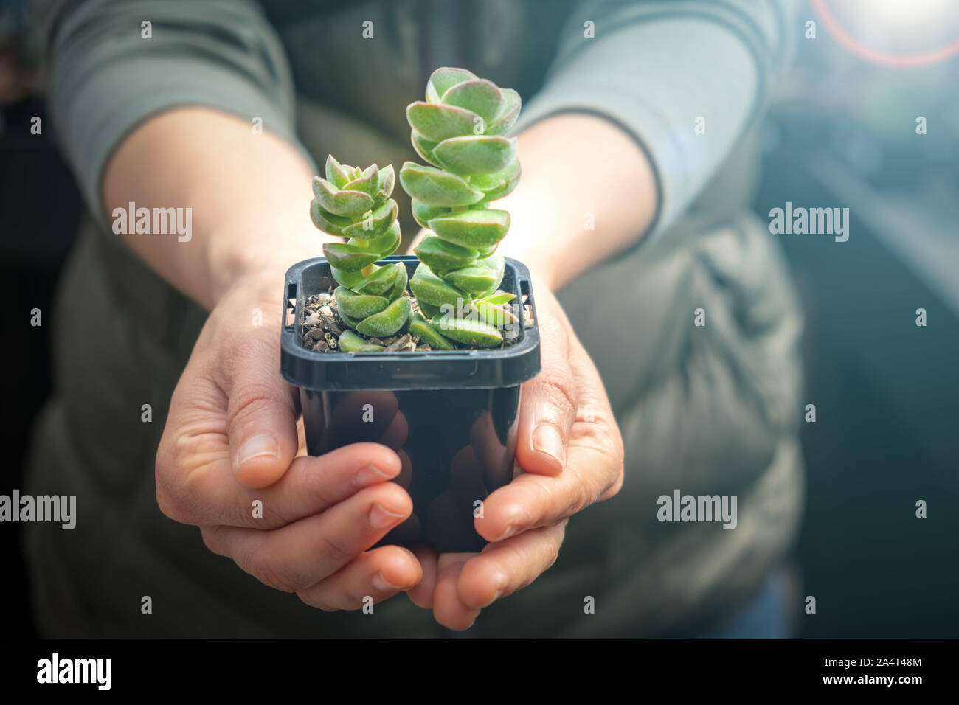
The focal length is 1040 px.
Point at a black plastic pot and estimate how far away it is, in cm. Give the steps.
Location: (416, 408)
Edges: (284, 299), (505, 484)
Size in the image = √((505 − 284)² + (484 − 299)²) = 288 px
Real size ≈ 8.1 cm
Distance from the camera = focal length × real size ÷ size in the image = 1040 × 8.1 ÷ 288 = 29.2 cm
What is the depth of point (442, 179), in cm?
28.2
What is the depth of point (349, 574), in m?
0.296
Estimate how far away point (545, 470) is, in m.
0.296
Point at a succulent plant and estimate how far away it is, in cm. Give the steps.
Location: (461, 206)
Edges: (459, 342), (463, 70)
Size in the image = √((463 − 459)² + (342 − 70)²) = 272 px
Real size ≈ 7.5 cm
Distance from the camera = focal length × real size ÷ size in the image = 1040 × 7.5 ÷ 272 = 28.7 cm
